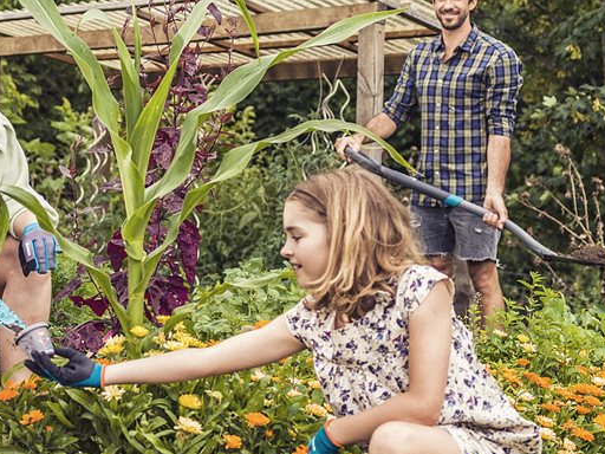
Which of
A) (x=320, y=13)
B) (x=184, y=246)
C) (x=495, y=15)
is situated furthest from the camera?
(x=495, y=15)

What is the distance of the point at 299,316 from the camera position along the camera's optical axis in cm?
308

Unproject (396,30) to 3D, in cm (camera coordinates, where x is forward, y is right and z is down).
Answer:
(801, 60, -127)

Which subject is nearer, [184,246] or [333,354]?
[333,354]

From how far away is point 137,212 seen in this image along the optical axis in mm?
3442

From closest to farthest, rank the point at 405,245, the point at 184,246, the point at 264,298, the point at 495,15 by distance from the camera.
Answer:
1. the point at 405,245
2. the point at 184,246
3. the point at 264,298
4. the point at 495,15

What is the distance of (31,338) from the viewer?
2995 mm

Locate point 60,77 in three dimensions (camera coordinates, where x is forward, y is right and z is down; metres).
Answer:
(18.10, -3.60, -2.23)

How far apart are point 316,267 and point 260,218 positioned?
19.1ft

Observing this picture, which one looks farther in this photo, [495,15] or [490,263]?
[495,15]

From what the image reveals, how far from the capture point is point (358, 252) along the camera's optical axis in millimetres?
2957

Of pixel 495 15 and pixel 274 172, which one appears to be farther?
pixel 495 15

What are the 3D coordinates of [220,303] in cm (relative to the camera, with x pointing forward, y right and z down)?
(511, -34, 32)

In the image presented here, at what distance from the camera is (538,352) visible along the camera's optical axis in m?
4.62

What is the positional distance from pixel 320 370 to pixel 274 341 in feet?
0.50

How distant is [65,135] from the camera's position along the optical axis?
917cm

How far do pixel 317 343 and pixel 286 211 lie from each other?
13.4 inches

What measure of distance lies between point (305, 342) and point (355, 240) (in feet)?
1.04

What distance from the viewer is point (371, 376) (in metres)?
3.07

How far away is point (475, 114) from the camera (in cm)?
567

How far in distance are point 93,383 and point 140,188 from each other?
771 millimetres

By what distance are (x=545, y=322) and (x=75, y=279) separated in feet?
6.20

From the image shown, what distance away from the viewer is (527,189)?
32.5 ft
